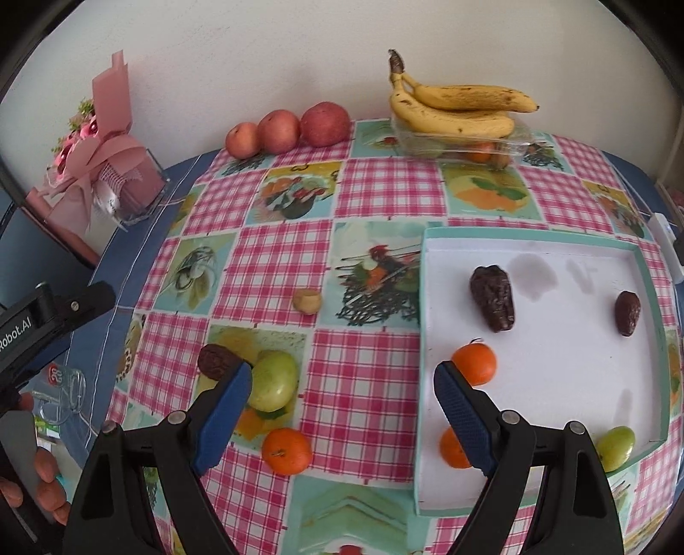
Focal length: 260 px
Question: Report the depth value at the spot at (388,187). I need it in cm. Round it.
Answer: The range from the camera to the spot at (388,187) is 29 cm.

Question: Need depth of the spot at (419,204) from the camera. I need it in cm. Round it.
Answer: The spot at (419,204) lies at roughly 26 cm from the camera.

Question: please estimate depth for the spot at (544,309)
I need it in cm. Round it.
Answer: The range from the camera to the spot at (544,309) is 19 cm.

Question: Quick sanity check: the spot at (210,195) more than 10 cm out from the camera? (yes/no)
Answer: yes

